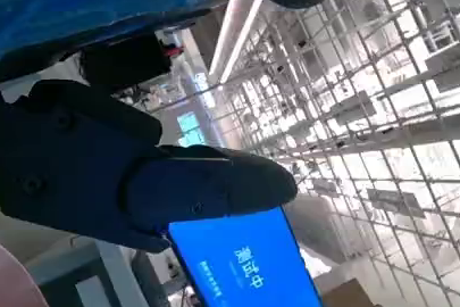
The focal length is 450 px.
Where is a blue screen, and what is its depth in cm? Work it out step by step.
Pixel: (247, 284)
Opposite edges: (196, 293), (299, 247)
Size in the image = √((299 - 196)² + (293 - 247)²) = 113 px
Actual size ≈ 30.1 cm
Depth = focal length × actual size / size in the image = 450 × 30.1 / 113 = 119.9 cm
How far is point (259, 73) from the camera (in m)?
6.270
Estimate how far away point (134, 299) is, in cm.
110.3
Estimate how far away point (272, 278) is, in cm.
120.1
